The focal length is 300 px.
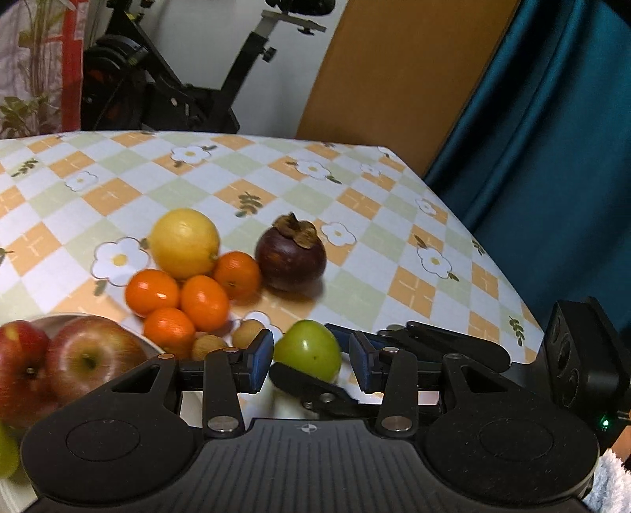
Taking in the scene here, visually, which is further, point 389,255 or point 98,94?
point 98,94

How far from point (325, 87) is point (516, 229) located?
46.9cm

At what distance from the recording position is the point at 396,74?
0.49m

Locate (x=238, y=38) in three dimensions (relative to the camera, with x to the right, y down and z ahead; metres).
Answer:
(-0.288, -0.924, 0.902)

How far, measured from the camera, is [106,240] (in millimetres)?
229

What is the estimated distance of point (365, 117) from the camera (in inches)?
22.61

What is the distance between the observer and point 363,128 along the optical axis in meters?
0.59

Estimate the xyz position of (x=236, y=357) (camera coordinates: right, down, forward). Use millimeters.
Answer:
(-28, 34, 107)

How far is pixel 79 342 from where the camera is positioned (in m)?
0.11

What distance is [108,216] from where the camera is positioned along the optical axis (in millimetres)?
247

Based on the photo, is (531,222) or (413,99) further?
(413,99)

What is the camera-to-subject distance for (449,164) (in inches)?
23.98

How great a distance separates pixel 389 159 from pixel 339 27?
0.30m

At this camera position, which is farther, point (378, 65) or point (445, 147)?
point (445, 147)

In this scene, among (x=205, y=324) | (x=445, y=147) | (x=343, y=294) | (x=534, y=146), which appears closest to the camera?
(x=205, y=324)

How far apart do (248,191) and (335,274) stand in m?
0.15

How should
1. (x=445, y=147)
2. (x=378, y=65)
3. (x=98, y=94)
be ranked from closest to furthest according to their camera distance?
(x=378, y=65)
(x=445, y=147)
(x=98, y=94)

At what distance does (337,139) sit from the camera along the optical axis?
620 millimetres

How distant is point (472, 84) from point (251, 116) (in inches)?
36.84

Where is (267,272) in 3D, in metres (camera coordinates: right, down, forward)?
(-0.034, 0.004, 0.232)

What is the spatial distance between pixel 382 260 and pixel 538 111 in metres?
0.46

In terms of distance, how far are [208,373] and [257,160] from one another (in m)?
0.37

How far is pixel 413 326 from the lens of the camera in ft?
0.68
